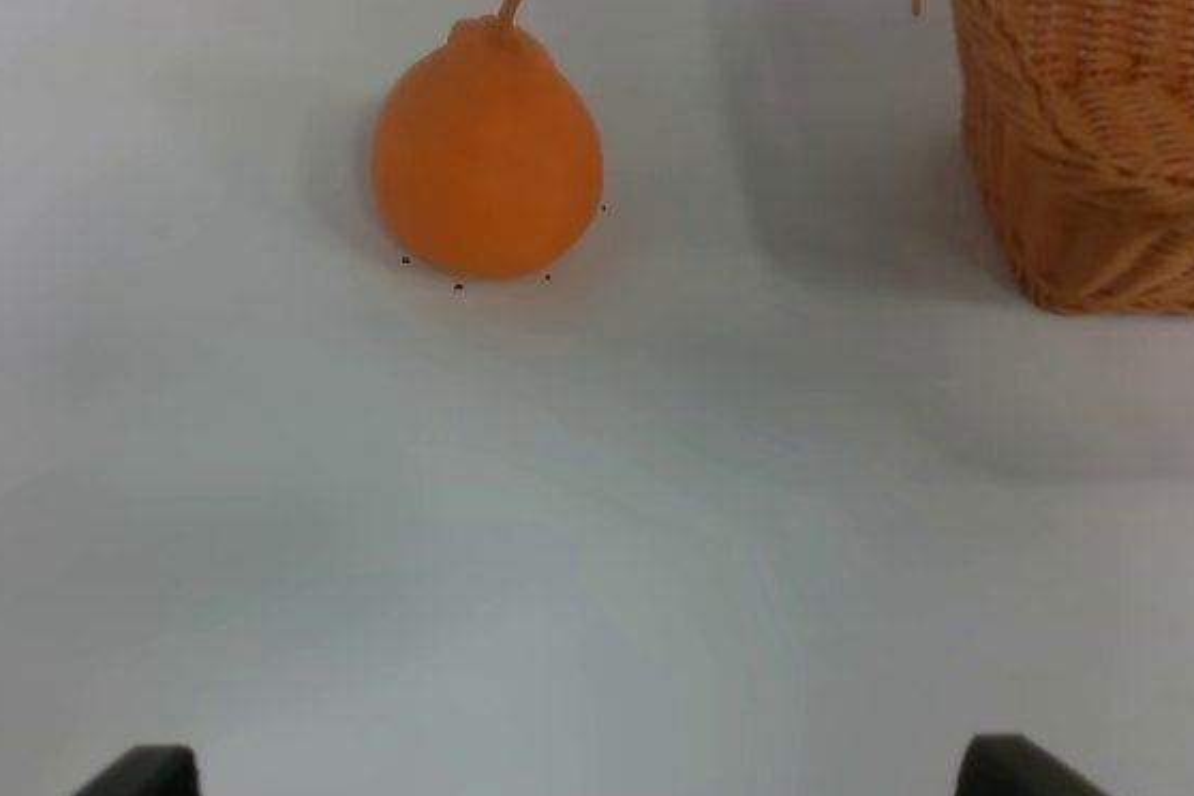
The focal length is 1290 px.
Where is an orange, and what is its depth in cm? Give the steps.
Pixel: (484, 152)
Edges: (422, 61), (547, 268)
Apparent span = √((547 - 422)² + (268 - 61)²) = 242 px
Actual span ≈ 8.2 cm
Depth = focal length × actual span / apparent span = 1290 × 8.2 / 242 = 43.7 cm
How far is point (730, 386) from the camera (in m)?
0.464
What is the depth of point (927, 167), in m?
0.529
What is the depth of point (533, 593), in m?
0.415
